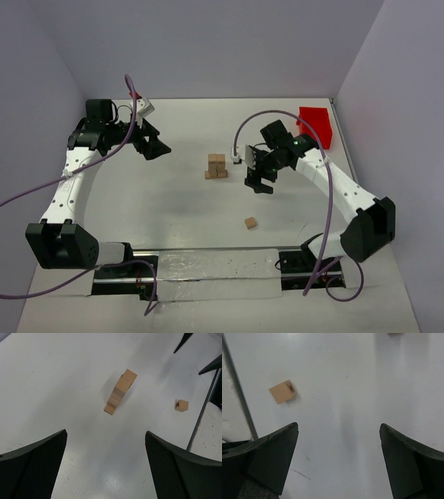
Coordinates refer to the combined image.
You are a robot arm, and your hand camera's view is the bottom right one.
1. How distant is the loose block seen at (283, 391) from the gripper fingertips?
5.9 inches
